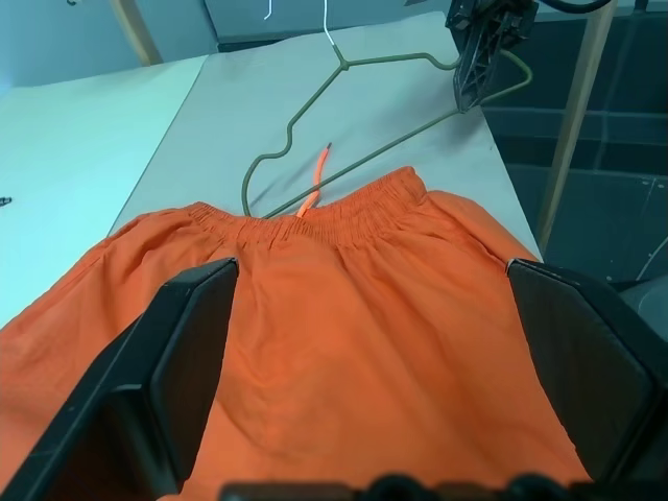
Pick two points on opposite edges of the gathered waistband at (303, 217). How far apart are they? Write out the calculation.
True size ≈ 16.5 cm
Endpoints: (215, 233), (424, 197)
Size in the image = sqrt((424 - 215)^2 + (233 - 197)^2) = 212 px
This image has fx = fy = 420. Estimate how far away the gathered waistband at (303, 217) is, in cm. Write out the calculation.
Distance from the camera = focal length * true size / size in the image = 420 * 16.5 / 212 = 32.7 cm
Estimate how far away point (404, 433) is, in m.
0.212
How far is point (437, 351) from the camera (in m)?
0.238
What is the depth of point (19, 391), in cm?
27.1
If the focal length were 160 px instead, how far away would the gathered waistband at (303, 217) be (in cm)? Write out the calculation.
Distance from the camera = focal length * true size / size in the image = 160 * 16.5 / 212 = 12.5 cm
